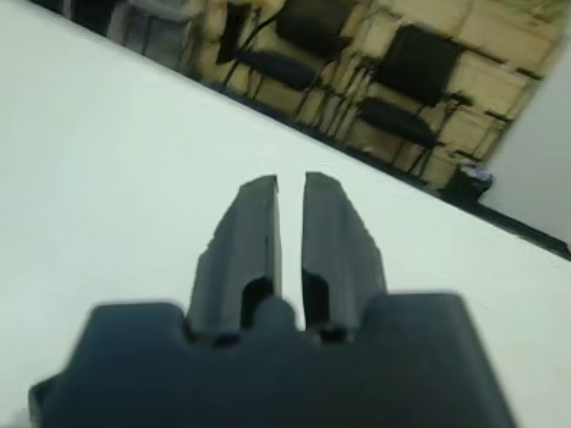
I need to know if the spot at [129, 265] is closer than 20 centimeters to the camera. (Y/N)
N
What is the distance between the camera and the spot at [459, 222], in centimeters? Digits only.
57.0
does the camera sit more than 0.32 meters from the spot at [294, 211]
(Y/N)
Y
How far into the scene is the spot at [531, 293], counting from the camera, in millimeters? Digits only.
479
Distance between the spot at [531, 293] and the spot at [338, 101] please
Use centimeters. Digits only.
206.4
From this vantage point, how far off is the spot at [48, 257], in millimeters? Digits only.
280
